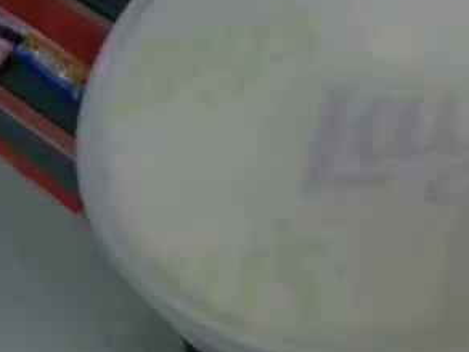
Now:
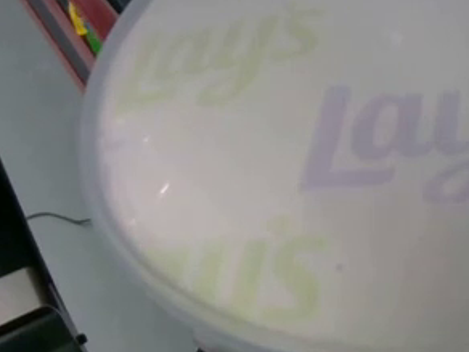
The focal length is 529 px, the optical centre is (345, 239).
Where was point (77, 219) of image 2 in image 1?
out of view
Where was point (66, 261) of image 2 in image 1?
out of view
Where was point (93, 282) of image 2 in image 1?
out of view
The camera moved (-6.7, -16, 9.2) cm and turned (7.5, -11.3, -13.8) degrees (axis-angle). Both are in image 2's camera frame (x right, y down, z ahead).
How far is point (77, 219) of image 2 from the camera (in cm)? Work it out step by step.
Match in image 1: out of view, so can't triangulate
Depth: about 141.4 cm
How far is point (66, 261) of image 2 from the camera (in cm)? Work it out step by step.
Match in image 1: out of view, so can't triangulate
Depth: about 138.9 cm
